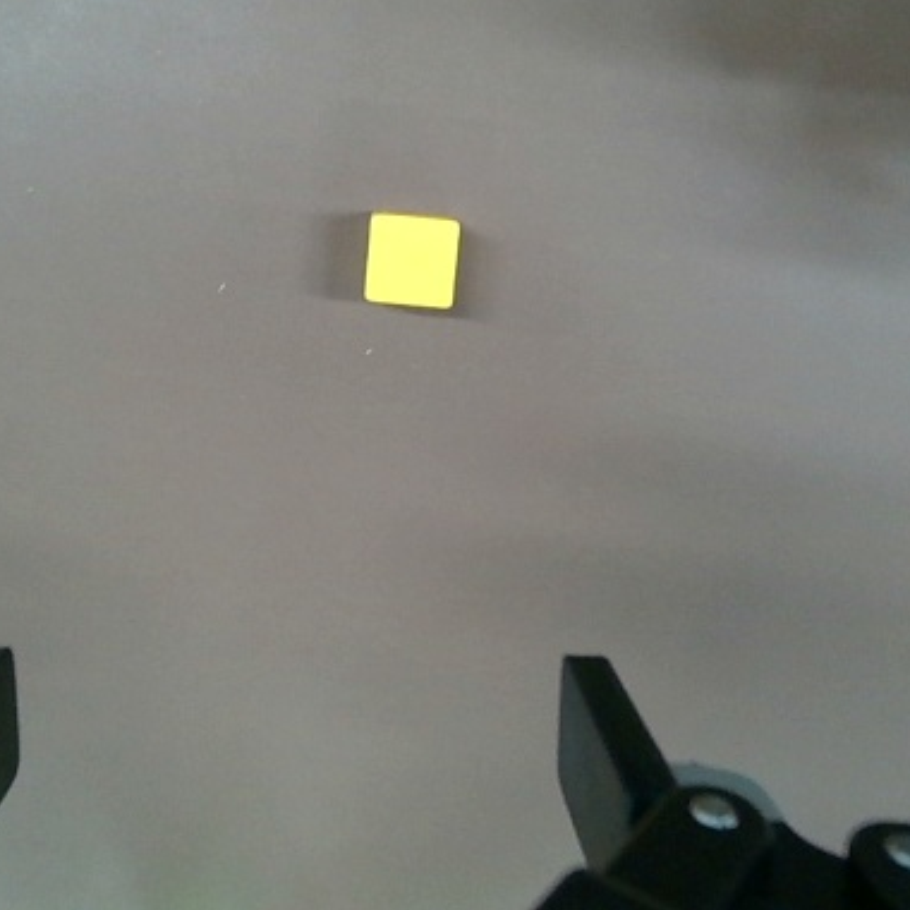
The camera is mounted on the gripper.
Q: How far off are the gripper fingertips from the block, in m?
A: ~0.374 meters.
